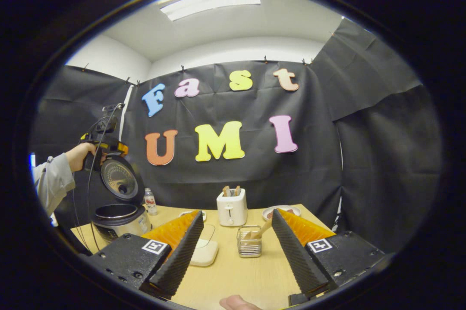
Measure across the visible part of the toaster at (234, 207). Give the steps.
Real size ≈ 13.7 cm
Opposite edges: (217, 209), (247, 206)
Size in the image = √((247 − 217)² + (209 − 206)²) = 30 px
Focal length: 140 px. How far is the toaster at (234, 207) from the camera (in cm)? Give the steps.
Depth = focal length × real size / size in the image = 140 × 13.7 / 30 = 63.9 cm
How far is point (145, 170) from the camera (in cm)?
100.0
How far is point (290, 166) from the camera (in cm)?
91.0
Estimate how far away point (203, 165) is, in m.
0.991
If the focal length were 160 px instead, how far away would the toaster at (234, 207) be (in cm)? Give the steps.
Depth = focal length × real size / size in the image = 160 × 13.7 / 30 = 73.1 cm
